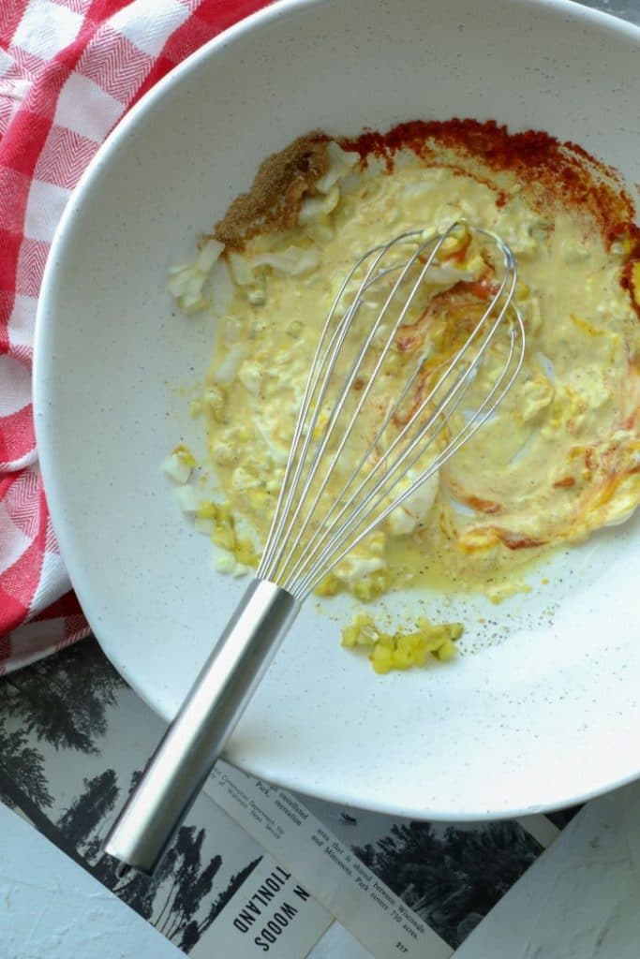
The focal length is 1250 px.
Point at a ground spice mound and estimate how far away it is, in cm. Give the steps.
Position in the image: (275, 192)
Endpoints: (225, 244), (327, 136)
Size in the image = sqrt((327 - 225)**2 + (244 - 136)**2) = 149 px
Actual size ~ 5.2 cm
Depth = focal length * actual size / size in the image = 1250 * 5.2 / 149 = 43.6 cm
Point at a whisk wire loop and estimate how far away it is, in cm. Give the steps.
Position in the image: (412, 440)
Endpoints: (283, 587), (482, 230)
Size in the image = sqrt((482 - 283)**2 + (587 - 230)**2) = 409 px
Actual size ~ 14.3 cm
Depth = focal length * actual size / size in the image = 1250 * 14.3 / 409 = 43.7 cm
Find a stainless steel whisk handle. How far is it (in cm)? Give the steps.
Position in the image: (201, 726)
Endpoints: (126, 864), (279, 588)
Size in the image = sqrt((279 - 126)**2 + (864 - 588)**2) = 316 px
Actual size ~ 9.3 cm
Depth = focal length * actual size / size in the image = 1250 * 9.3 / 316 = 36.8 cm
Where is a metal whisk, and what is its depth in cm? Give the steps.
Position in the image: (364, 490)
Endpoints: (124, 860), (483, 231)
Size in the image = sqrt((483 - 124)**2 + (860 - 231)**2) = 724 px
Actual size ~ 25.4 cm
Depth = focal length * actual size / size in the image = 1250 * 25.4 / 724 = 43.9 cm
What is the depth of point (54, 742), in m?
0.456
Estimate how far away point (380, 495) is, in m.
0.435
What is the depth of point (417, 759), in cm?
41.3
